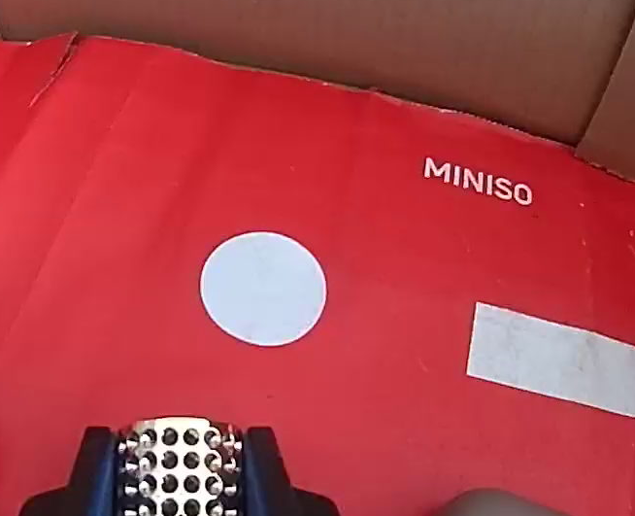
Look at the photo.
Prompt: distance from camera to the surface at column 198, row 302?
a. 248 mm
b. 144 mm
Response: b.

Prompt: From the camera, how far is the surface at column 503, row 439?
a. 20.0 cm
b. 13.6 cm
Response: b.

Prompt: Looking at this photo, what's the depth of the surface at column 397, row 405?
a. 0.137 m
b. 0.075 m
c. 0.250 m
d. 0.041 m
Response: a.

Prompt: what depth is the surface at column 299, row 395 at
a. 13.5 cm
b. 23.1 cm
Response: a.

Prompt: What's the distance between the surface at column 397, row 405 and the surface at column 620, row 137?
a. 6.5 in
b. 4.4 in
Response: b.

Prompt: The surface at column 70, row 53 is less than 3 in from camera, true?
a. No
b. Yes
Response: a.

